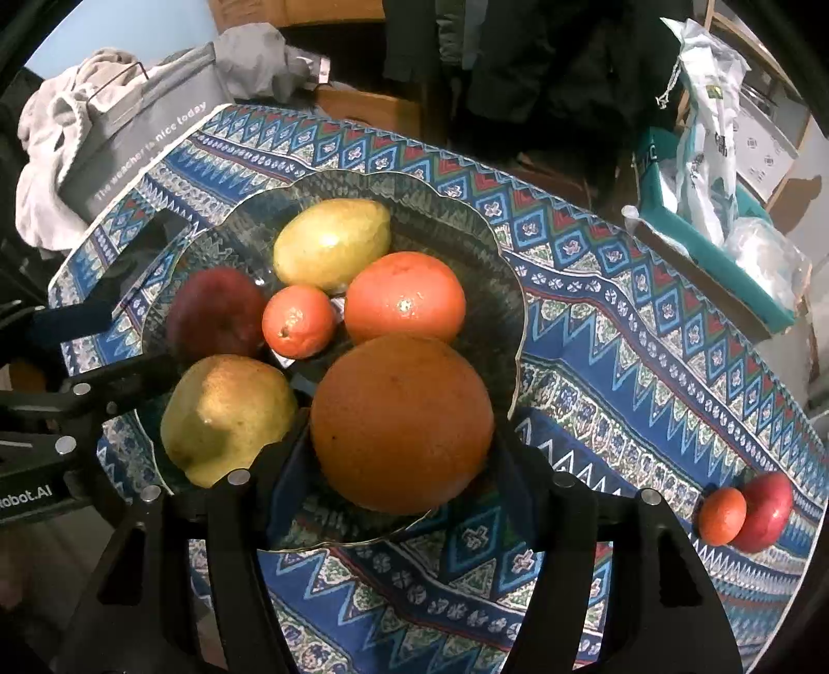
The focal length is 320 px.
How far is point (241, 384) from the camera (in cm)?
14.1
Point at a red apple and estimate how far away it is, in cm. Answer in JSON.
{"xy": [217, 310], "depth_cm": 16.2}
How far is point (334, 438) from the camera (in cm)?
8.7
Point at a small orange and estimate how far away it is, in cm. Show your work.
Location: (298, 319)
Edges: (265, 338), (331, 305)
Size in pixels = √((331 − 265)² + (338 − 305)²) = 74 px
Physical size ≈ 4.3 cm
Depth = focal length × physical size ÷ size in pixels = 320 × 4.3 ÷ 74 = 18.6 cm
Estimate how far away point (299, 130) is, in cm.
28.9
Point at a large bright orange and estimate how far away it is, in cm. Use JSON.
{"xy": [401, 412], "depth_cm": 8.3}
